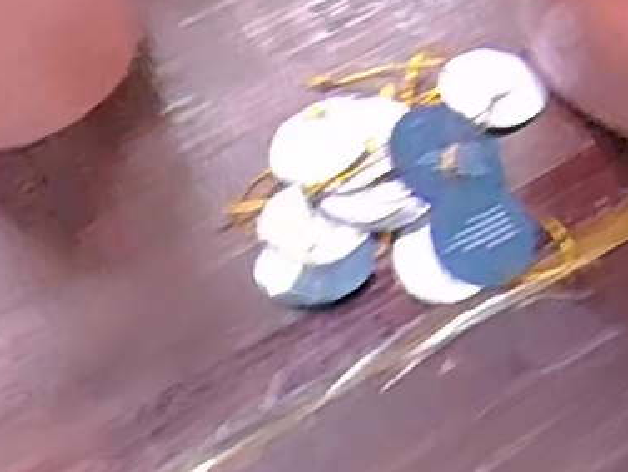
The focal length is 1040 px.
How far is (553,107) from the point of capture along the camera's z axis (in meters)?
0.535

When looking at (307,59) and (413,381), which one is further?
(307,59)

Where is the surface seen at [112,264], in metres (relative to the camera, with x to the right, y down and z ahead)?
(-0.097, 0.013, 0.520)

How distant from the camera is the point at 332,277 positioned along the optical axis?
49.2 cm

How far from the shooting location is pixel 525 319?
0.457 m

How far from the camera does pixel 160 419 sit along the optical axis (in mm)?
464

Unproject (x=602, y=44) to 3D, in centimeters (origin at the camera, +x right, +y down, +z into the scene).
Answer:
(14.1, -9.4, 49.7)

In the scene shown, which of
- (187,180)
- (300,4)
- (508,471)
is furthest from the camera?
(300,4)

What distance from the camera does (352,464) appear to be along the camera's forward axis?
0.439 meters

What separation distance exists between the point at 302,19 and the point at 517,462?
292mm

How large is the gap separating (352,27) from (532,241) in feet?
0.584

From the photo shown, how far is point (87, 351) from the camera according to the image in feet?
1.607

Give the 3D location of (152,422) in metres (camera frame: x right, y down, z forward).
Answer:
(-0.069, 0.080, 0.463)

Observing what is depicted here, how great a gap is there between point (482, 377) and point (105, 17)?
10.56 inches

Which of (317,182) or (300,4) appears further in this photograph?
(300,4)

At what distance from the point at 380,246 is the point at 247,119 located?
0.368ft

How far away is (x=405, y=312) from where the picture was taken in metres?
0.476

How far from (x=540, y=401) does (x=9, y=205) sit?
288 mm

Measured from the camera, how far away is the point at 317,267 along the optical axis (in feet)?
1.624

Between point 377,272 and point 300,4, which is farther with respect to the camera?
point 300,4

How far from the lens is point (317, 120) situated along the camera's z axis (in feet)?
1.760

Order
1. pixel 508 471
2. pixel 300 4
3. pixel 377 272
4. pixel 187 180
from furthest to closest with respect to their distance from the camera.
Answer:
pixel 300 4 → pixel 187 180 → pixel 377 272 → pixel 508 471

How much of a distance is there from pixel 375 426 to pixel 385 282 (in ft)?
0.234
